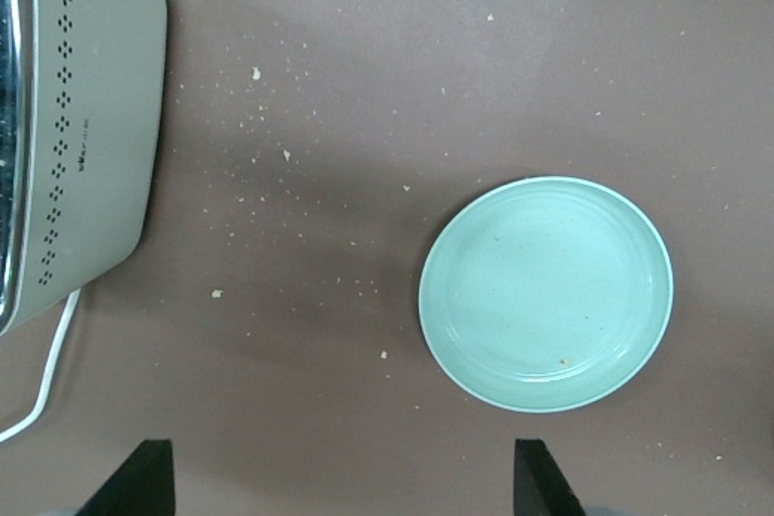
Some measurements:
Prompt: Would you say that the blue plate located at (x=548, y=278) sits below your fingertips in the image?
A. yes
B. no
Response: B. no

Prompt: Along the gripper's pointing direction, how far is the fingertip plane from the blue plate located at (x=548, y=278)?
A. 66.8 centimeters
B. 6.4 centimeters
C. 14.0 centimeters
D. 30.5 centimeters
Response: D. 30.5 centimeters

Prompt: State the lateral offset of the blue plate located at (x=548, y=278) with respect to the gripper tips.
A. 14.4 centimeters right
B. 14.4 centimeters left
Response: A. 14.4 centimeters right

